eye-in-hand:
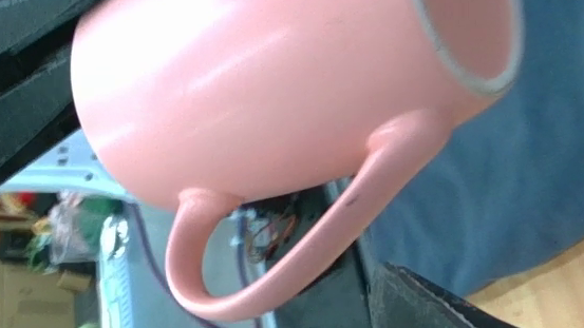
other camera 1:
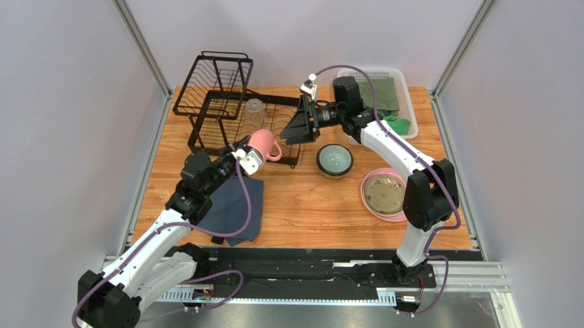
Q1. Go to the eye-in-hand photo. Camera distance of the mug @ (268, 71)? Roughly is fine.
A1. approximately 6 in

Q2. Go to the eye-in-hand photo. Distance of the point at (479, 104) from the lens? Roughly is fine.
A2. approximately 7 in

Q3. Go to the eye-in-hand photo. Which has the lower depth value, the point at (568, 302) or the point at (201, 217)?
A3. the point at (201, 217)

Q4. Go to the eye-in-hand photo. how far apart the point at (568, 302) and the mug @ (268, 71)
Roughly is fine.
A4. approximately 11 in

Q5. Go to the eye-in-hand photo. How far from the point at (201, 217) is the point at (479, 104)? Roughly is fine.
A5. approximately 3 in

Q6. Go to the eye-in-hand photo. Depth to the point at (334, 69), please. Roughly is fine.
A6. approximately 6 in

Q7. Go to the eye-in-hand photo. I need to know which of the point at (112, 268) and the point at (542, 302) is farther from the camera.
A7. the point at (112, 268)

